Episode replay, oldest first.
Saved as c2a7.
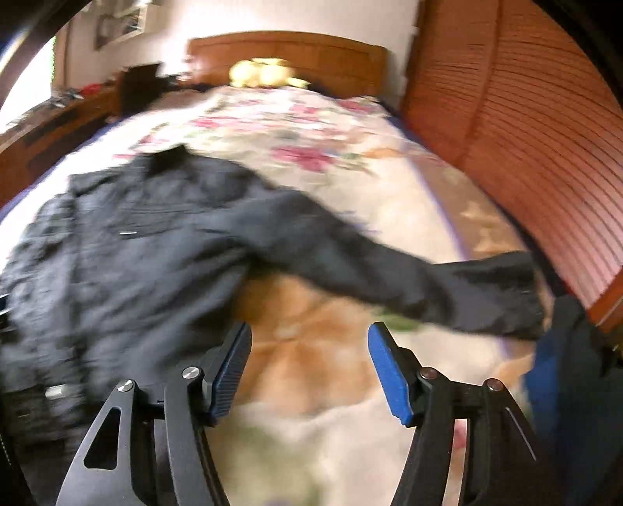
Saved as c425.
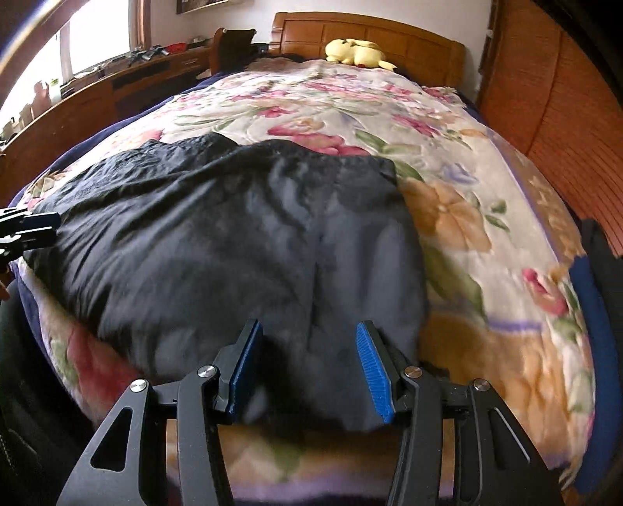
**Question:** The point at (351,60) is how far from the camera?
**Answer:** around 109.8 cm

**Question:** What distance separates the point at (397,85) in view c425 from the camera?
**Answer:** around 98.4 cm

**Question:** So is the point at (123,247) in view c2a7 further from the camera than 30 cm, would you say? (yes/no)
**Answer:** no

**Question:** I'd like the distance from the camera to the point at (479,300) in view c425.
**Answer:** around 22.4 cm

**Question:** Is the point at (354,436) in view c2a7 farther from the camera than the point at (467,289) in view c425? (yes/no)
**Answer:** no

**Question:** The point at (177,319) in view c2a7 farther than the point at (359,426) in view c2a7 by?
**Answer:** around 2.3 cm

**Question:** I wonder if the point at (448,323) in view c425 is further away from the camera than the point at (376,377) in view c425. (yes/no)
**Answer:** yes

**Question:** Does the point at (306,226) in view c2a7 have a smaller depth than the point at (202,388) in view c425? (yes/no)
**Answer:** no

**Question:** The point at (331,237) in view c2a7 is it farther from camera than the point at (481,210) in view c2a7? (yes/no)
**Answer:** no

